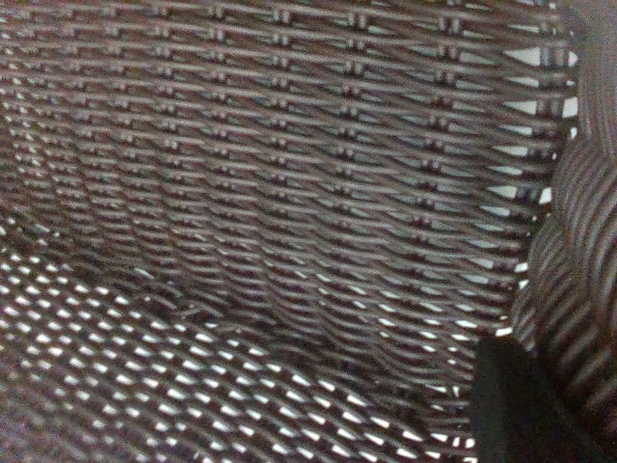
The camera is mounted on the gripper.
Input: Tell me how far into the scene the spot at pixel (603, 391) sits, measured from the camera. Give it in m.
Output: 0.11 m.
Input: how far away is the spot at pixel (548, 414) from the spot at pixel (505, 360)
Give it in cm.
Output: 2 cm.
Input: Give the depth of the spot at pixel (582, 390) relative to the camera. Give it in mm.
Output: 116 mm.
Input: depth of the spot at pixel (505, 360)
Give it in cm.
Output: 11 cm.
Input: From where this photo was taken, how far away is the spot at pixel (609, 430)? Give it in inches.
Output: 4 in.
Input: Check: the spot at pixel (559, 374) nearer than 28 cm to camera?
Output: Yes.
